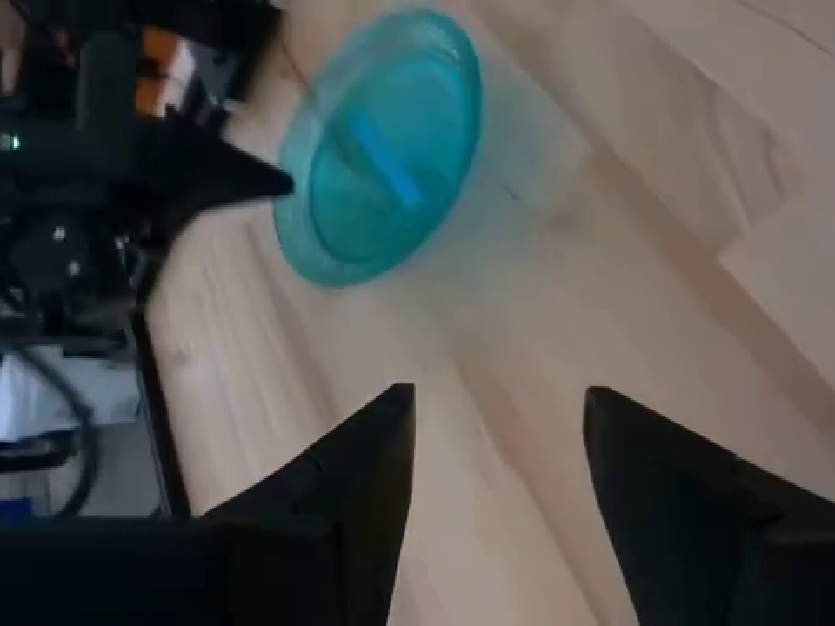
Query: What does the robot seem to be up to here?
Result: Possibly handling a small item in a dish
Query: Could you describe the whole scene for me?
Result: Two black gripper fingers reach in from the bottom of the view over a light wood-grain surface. Toward the top is a translucent teal dish with a bright blue strip-shaped object in it, and a dark pointed piece of equipment extends toward it from the left. More dark machinery and a cable are visible along the left side, and the image is rather blurry.
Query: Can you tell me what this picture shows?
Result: A blurry wrist-camera view shows black gripper fingers over a pale wooden surface, with a teal dish holding a blue stick-like object and dark robotic equipment nearby.
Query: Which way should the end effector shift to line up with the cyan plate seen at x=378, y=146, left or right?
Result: left
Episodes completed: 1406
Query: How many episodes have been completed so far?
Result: 1406 episodes
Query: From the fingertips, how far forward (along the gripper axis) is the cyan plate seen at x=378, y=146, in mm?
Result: roughly 266 mm
